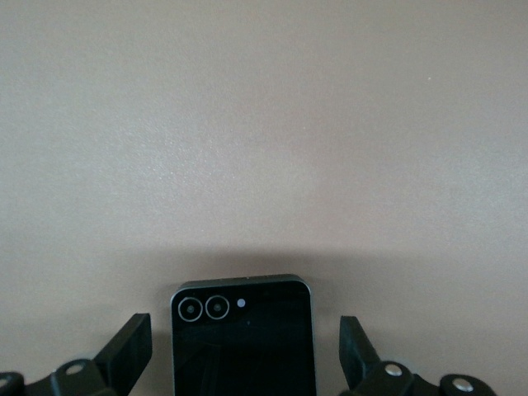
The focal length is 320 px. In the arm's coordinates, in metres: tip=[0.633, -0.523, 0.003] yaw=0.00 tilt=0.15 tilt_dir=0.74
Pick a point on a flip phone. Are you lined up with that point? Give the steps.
Flip phone: at (245, 344)
Spot straight below the gripper: (246, 322)
Offset right in the image ≈ -0.001 m
Offset up in the image ≈ -0.006 m
Image right, in the arm's axes = (cos(yaw), sin(yaw)) = (cos(0.00), sin(0.00)) = (1.000, 0.000)
Image up, in the arm's axes = (-sin(yaw), cos(yaw)) = (0.000, 1.000)
Move = offset right × image right + offset up × image up = -0.001 × (1.000, 0.000) + (-0.006) × (0.000, 1.000) = (-0.001, -0.006) m
New position = tip + move = (0.633, -0.523) + (-0.001, -0.006) = (0.632, -0.529) m
Length of the move = √((-0.001)² + (-0.006)²) = 0.006 m
Lined up (within 0.02 m)? 0.006 < 0.02, so yes
